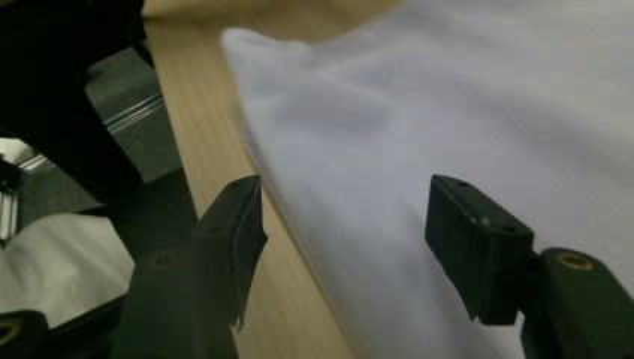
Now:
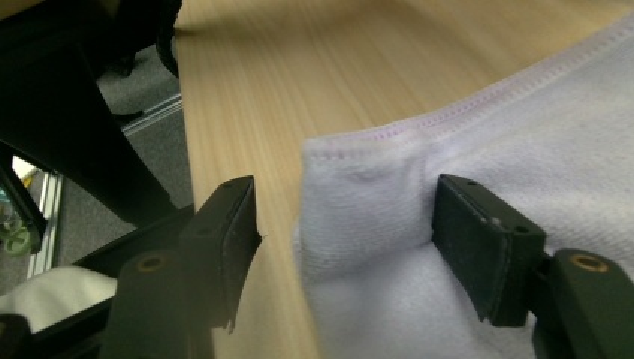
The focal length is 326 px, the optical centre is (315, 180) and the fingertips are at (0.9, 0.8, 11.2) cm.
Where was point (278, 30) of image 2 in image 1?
[229, 14]
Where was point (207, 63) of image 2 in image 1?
[174, 43]
